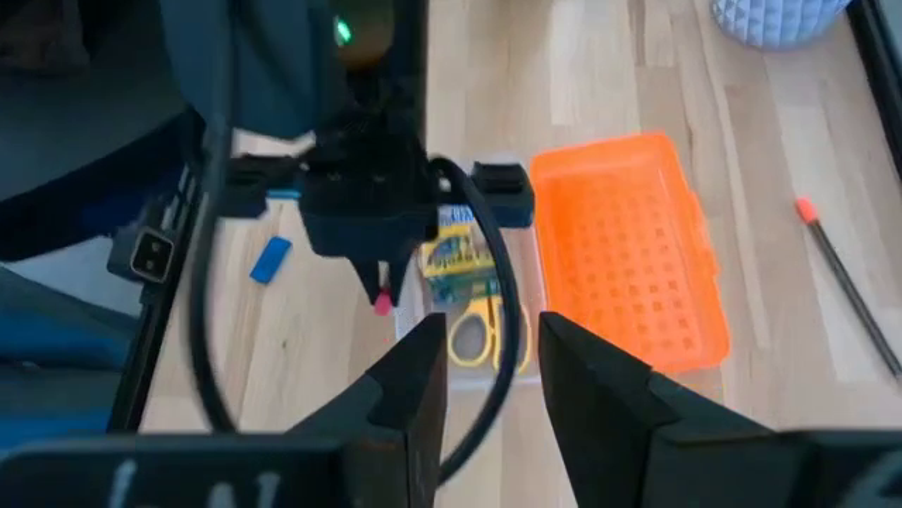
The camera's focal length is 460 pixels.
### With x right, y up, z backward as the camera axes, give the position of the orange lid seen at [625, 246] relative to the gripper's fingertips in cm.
15.4, 2.5, -31.8

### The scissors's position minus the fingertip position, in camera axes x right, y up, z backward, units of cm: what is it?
2.1, -3.7, -30.4

